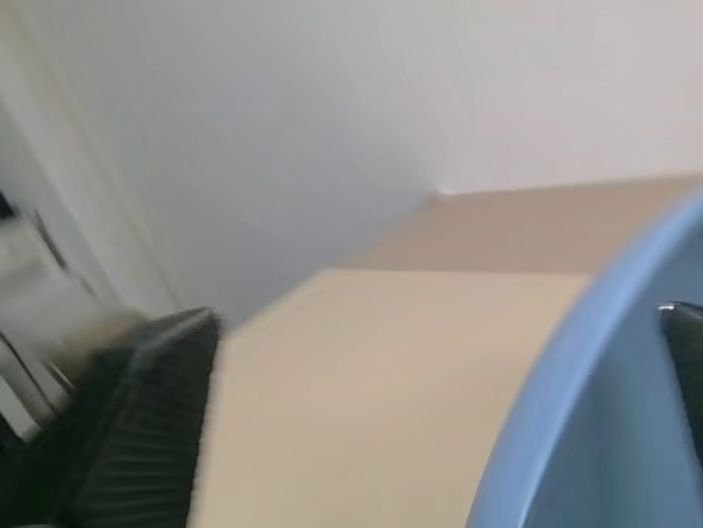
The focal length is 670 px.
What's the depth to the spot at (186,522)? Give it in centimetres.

8.2 cm

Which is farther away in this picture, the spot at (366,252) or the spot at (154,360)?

The spot at (366,252)

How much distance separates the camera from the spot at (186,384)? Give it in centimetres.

8.3 cm

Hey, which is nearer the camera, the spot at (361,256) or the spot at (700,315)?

The spot at (700,315)

